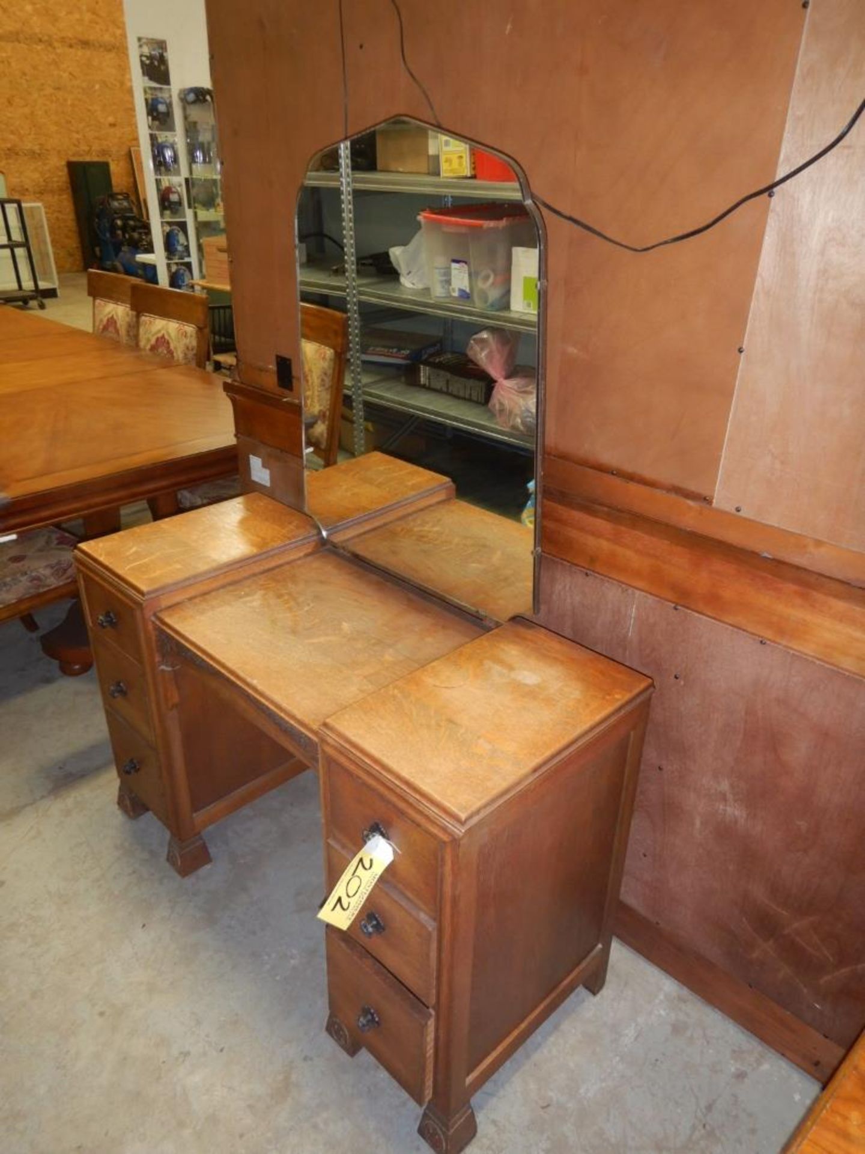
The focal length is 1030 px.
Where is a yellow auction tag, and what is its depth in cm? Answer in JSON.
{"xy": [357, 883], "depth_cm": 137.6}
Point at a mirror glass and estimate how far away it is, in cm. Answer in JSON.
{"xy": [428, 351], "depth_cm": 171.8}
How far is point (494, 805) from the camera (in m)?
1.284
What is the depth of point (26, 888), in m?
1.950
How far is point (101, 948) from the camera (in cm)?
183.1
